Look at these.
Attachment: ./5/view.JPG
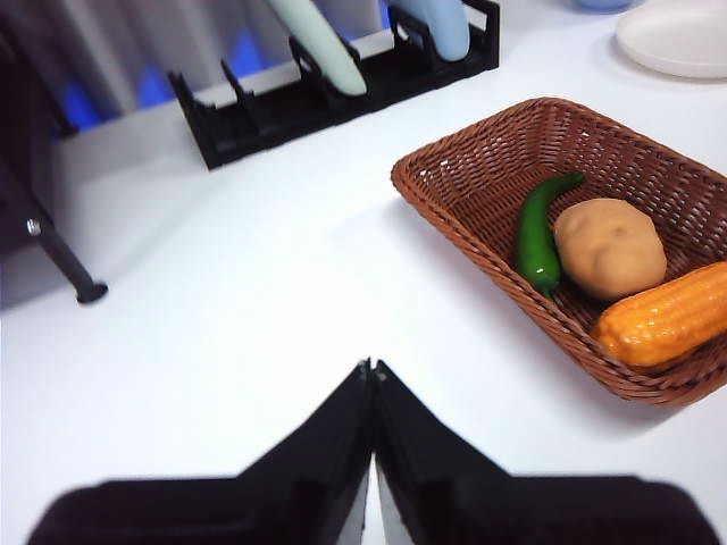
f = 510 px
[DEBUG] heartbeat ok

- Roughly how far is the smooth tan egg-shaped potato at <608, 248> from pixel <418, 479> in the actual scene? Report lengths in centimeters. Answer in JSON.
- {"value_cm": 30.7}
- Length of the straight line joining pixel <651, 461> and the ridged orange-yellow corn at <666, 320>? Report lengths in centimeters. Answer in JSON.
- {"value_cm": 8.7}
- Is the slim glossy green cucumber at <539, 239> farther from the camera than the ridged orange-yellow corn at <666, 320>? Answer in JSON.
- {"value": true}
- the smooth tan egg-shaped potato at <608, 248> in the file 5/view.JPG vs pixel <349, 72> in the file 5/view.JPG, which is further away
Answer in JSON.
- {"value": "pixel <349, 72> in the file 5/view.JPG"}
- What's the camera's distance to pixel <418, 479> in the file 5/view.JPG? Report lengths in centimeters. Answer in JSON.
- {"value_cm": 7.6}
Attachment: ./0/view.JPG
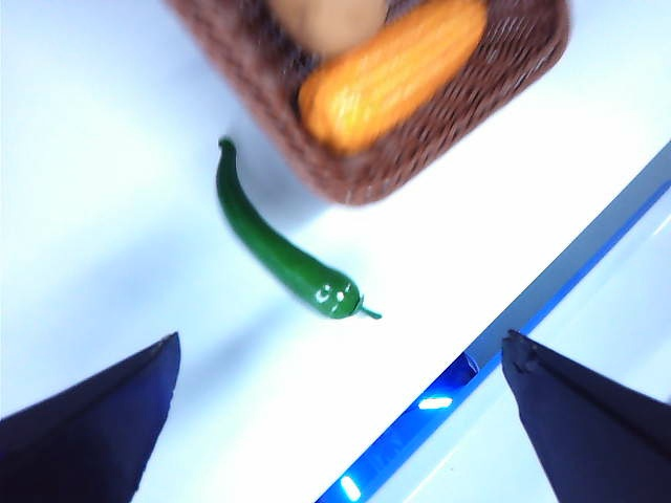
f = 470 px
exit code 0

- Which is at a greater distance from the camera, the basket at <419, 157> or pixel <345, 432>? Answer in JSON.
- {"value": "pixel <345, 432>"}
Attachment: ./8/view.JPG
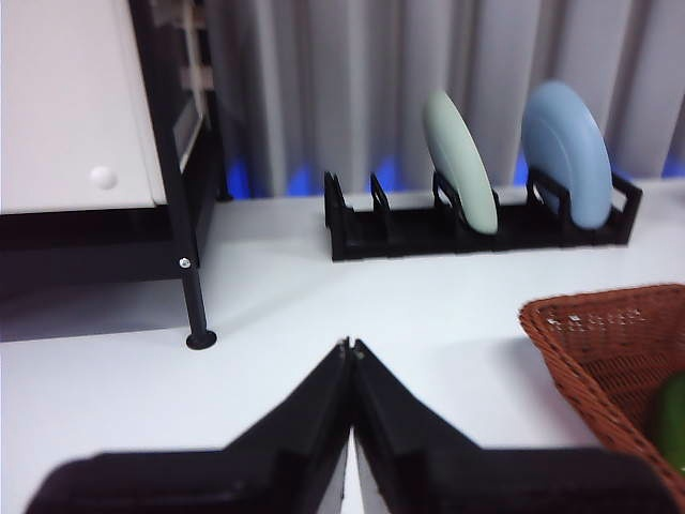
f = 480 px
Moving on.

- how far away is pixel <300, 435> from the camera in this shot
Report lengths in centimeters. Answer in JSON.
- {"value_cm": 8.2}
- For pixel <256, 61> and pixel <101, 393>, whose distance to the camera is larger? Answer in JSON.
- {"value": "pixel <256, 61>"}
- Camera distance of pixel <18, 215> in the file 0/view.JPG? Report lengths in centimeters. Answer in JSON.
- {"value_cm": 32.2}
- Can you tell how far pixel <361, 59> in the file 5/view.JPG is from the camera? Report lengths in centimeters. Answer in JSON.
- {"value_cm": 71.8}
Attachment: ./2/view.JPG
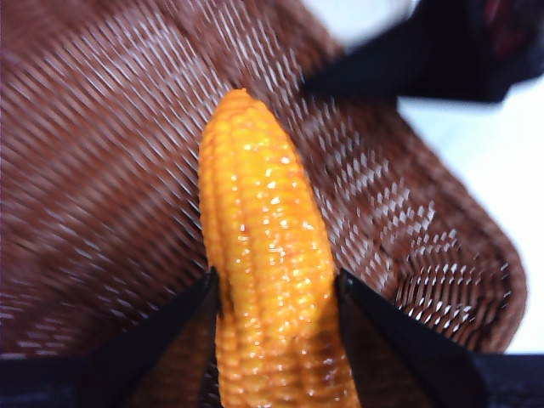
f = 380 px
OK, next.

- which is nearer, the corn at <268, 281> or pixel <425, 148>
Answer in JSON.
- {"value": "corn at <268, 281>"}
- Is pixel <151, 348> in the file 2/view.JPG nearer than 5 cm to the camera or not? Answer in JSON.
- {"value": false}
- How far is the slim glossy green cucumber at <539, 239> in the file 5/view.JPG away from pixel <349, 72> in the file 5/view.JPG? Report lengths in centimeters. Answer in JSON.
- {"value_cm": 32.4}
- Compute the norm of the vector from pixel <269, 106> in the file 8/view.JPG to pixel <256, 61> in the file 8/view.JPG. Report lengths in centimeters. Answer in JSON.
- {"value_cm": 6.6}
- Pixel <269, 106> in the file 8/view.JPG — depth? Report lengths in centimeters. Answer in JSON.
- {"value_cm": 75.0}
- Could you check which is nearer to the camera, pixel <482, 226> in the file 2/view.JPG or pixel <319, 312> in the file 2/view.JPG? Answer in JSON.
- {"value": "pixel <319, 312> in the file 2/view.JPG"}
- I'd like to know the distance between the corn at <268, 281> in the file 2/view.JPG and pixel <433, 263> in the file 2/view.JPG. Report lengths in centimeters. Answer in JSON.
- {"value_cm": 14.1}
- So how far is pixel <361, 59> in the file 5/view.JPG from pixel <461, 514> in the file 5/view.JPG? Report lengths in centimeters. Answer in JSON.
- {"value_cm": 73.9}
